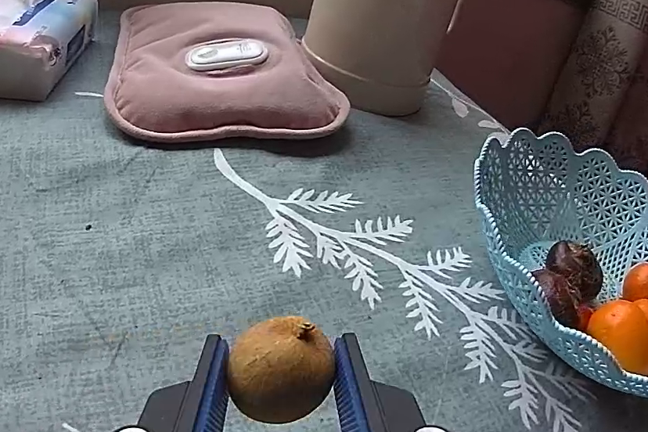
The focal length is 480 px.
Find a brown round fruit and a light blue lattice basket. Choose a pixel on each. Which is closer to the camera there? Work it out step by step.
Brown round fruit: pixel (279, 374), depth ≈ 10.9 cm
Light blue lattice basket: pixel (540, 194), depth ≈ 31.3 cm
Comparison: 10.9 < 31.3
Answer: brown round fruit
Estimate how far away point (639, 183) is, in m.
0.297
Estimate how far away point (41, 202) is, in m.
0.242
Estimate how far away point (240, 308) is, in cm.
21.9
